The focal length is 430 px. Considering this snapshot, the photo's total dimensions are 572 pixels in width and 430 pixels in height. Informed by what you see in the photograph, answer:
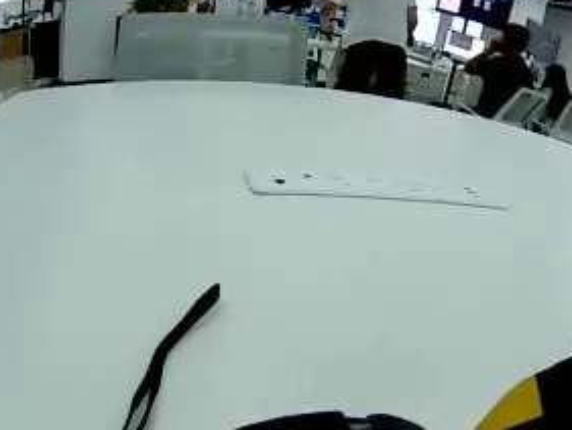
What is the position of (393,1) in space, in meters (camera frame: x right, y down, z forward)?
(0.655, -1.467, 2.572)

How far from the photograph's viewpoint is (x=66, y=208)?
0.333 metres

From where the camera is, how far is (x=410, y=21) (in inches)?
103.98

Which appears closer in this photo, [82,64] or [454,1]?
[454,1]

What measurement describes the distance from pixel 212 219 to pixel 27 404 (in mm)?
204

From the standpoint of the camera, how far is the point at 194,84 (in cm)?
88.5

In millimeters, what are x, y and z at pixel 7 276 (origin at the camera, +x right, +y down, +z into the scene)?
(-188, 29, 244)

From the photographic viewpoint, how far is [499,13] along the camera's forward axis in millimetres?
3254

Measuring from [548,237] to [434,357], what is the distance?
0.958 ft

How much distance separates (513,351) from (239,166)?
31.9 cm

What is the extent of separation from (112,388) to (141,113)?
1.756 ft

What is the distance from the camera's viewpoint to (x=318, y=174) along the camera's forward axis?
1.493 feet

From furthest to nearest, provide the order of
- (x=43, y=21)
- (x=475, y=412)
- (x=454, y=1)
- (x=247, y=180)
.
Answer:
(x=43, y=21), (x=454, y=1), (x=247, y=180), (x=475, y=412)

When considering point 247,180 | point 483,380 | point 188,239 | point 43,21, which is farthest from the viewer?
point 43,21

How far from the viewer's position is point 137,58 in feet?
2.963

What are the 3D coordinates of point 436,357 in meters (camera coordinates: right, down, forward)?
(0.084, 0.078, 0.220)

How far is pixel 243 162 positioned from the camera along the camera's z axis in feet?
1.510

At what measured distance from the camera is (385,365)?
211 mm

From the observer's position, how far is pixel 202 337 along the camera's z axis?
21.6 centimetres

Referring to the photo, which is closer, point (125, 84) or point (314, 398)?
point (314, 398)

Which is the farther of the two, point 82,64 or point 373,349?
point 82,64

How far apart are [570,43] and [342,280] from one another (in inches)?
297.78

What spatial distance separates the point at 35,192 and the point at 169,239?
16.7 centimetres
